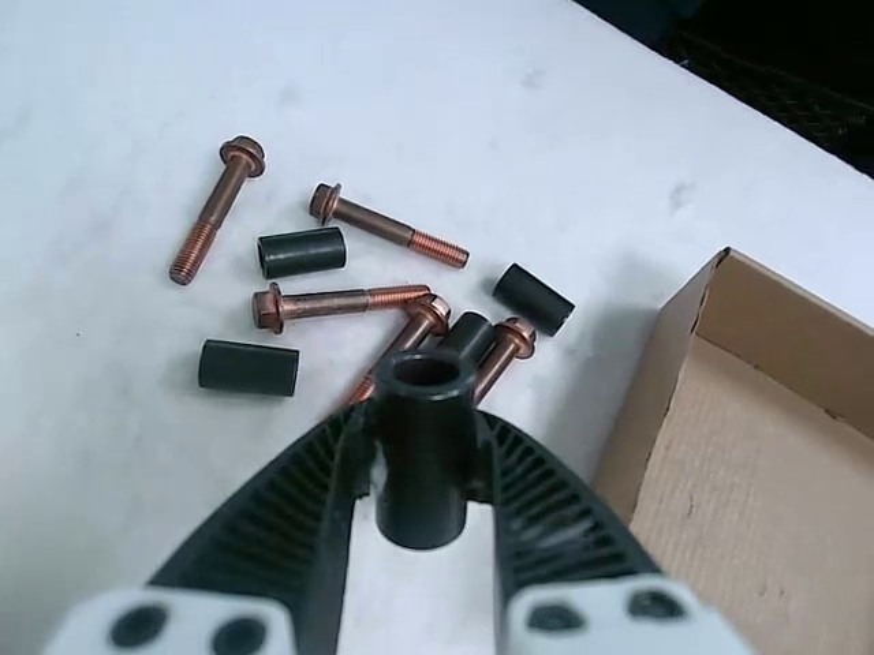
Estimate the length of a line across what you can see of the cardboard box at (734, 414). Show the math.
Real span ≈ 14.8 cm
Edge pixels: (734, 250), (734, 621)
Span in pixels = 621 - 250 = 371 px
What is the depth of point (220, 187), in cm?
25.8
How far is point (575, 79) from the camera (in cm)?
38.9
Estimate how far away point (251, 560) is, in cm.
8.8
